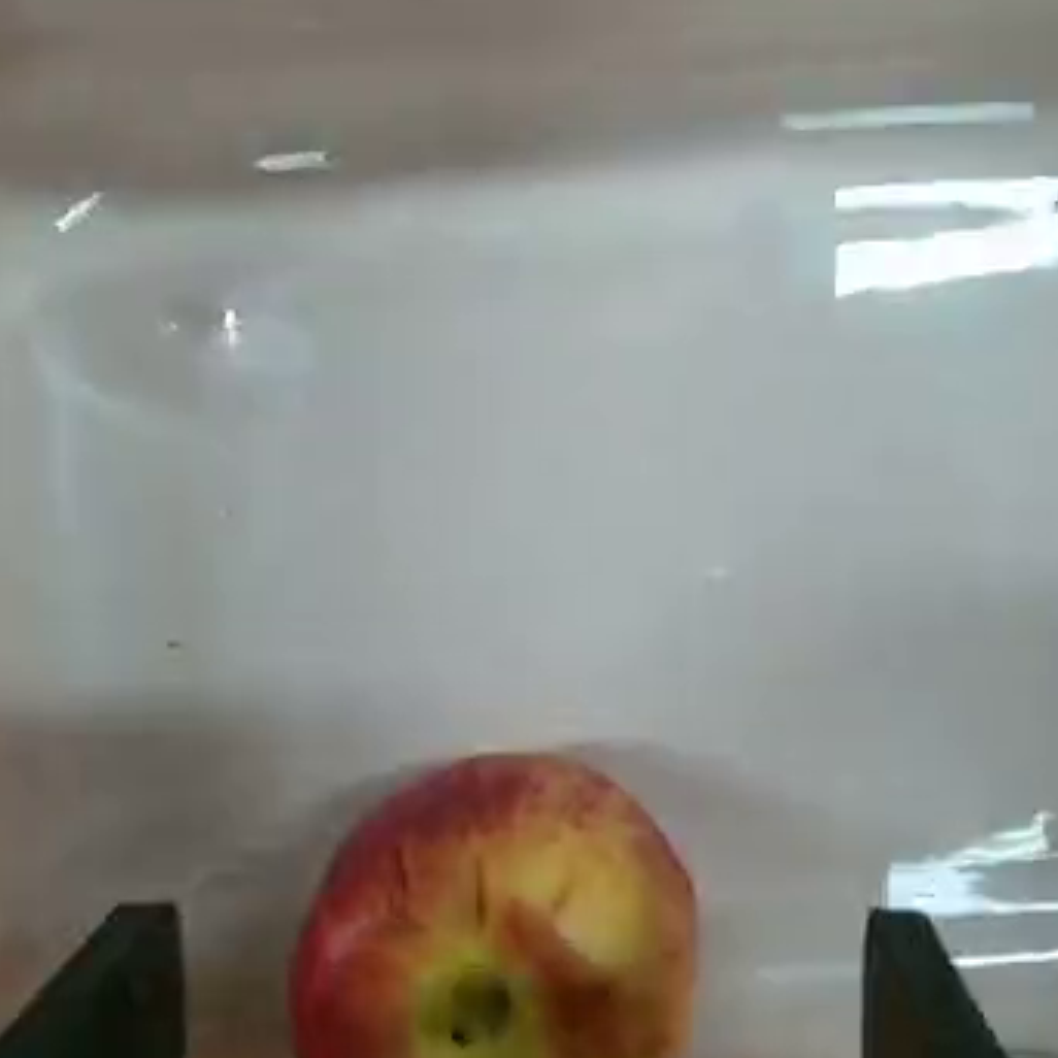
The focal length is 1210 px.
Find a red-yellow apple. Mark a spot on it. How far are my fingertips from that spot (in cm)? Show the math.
Where the fingertips would meet: at (529, 929), depth ≈ 15.6 cm
Red-yellow apple: at (496, 963), depth ≈ 17.7 cm
Ahead = object depth - fingertip depth = 17.7 - 15.6 = 2.1 cm
Right of the fingertips ≈ -0.6 cm
Down from the fingertips ≈ 1.2 cm
Straight-line distance = sqrt(ahead^2 + right^2 + down^2) = sqrt(2.1^2 + (-0.6)^2 + 1.2^2) = 2.5 cm
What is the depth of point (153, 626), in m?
0.241
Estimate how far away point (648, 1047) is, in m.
0.184
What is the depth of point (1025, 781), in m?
0.241
